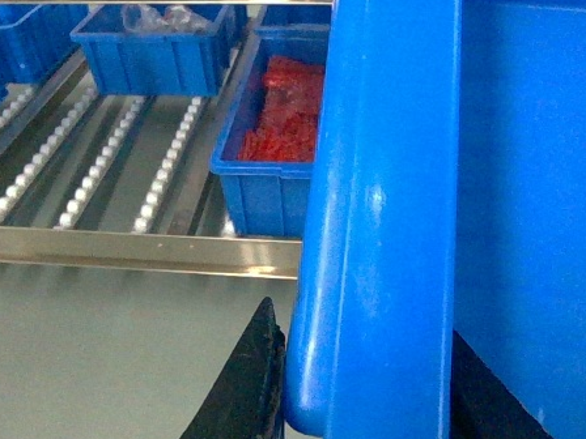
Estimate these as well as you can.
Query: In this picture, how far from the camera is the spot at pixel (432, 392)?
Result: 67 millimeters
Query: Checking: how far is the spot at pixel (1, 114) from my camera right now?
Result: 1249 millimeters
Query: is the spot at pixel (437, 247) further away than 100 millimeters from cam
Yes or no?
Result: No
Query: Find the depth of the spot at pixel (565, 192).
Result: 246 millimeters
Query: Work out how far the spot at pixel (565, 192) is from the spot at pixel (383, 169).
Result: 207 millimeters
